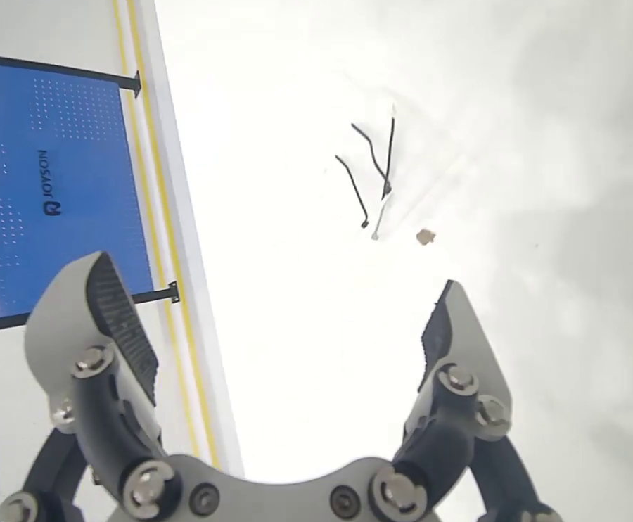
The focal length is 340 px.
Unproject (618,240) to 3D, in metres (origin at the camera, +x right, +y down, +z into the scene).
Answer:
(0.156, -0.010, 0.185)

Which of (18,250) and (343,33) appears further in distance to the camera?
(18,250)

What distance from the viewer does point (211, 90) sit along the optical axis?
42.9 cm

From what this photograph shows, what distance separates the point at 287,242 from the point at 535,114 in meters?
0.227

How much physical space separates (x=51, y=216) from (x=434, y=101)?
6.595 ft

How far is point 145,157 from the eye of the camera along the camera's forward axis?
2.039m

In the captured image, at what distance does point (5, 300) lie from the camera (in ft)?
4.526

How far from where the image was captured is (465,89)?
0.743 feet

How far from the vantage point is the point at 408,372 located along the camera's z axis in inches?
10.95

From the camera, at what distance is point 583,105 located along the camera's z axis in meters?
0.188

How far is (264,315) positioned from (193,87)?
34.1 centimetres

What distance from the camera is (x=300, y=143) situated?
0.328 meters

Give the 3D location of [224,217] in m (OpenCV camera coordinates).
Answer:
(-0.121, -0.059, 0.438)

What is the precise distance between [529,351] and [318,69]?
0.275 metres

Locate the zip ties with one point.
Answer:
[374, 160]

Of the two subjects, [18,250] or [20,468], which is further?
[18,250]

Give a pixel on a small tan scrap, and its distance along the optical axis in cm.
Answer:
(424, 236), 25.7 cm

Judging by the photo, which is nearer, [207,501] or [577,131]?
[207,501]

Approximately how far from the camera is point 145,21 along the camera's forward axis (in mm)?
1954
